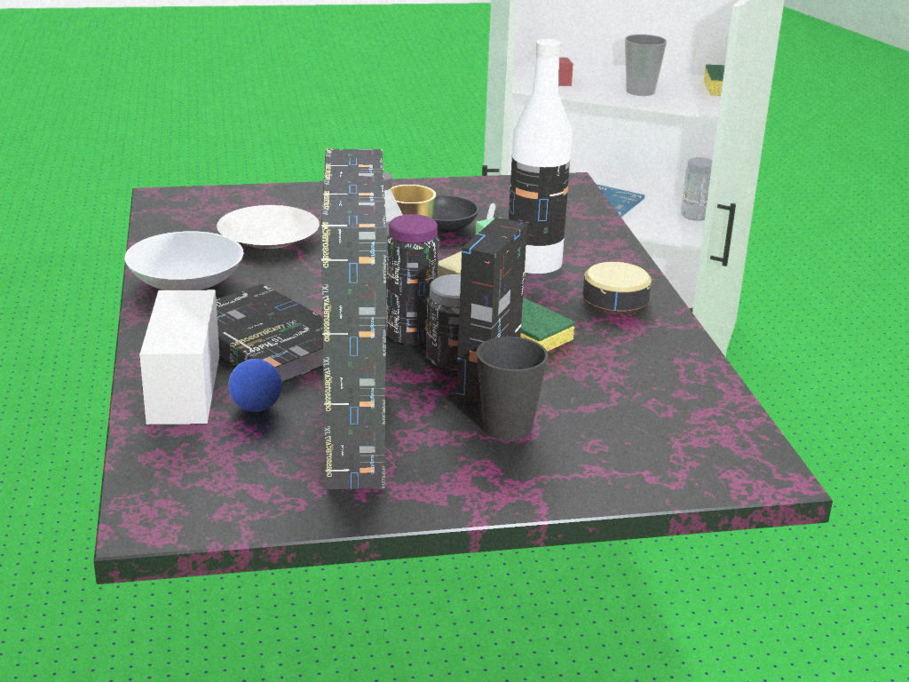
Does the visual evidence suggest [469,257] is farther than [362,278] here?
Yes

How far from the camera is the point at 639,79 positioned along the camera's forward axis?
9.191 feet

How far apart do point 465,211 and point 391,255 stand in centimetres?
40.9

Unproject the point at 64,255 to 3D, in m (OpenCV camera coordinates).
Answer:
(-1.030, -0.226, 3.431)

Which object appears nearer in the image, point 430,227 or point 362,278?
point 362,278

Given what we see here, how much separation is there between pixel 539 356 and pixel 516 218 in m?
0.391

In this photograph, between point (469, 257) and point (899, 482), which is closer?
point (469, 257)

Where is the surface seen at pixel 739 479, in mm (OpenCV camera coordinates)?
(287, 139, 1314)

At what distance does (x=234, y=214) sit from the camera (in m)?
1.837

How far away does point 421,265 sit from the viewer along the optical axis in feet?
4.882

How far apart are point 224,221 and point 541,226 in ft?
1.477

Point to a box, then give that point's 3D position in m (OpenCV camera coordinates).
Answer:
[354,318], at (-0.091, -0.021, 1.187)

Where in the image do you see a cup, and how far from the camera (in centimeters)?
[509, 387], 132.3 centimeters

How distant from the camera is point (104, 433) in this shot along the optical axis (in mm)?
2669

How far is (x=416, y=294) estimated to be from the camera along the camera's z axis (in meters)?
1.504

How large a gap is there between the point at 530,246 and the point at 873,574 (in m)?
1.053

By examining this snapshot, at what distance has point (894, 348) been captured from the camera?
3111 mm

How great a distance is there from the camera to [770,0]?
2.513 m

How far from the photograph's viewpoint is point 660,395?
1.457 metres
